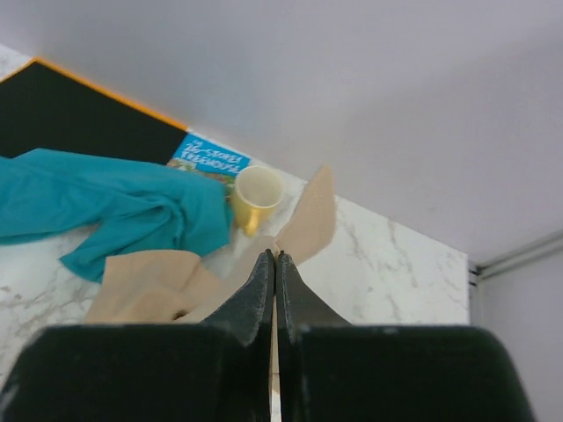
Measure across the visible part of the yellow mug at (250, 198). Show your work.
Physical span ≈ 10.2 cm
Endpoints: (235, 217), (275, 171)
Span in pixels = √((275 - 235)² + (217 - 171)²) = 61 px
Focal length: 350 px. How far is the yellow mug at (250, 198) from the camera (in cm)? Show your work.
Distance from the camera = focal length × physical span / span in pixels = 350 × 10.2 / 61 = 58.5 cm
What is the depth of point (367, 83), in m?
0.506
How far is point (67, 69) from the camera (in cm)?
65.2
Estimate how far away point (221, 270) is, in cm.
57.3
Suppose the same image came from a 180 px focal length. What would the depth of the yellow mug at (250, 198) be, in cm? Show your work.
Distance from the camera = focal length × physical span / span in pixels = 180 × 10.2 / 61 = 30.1 cm
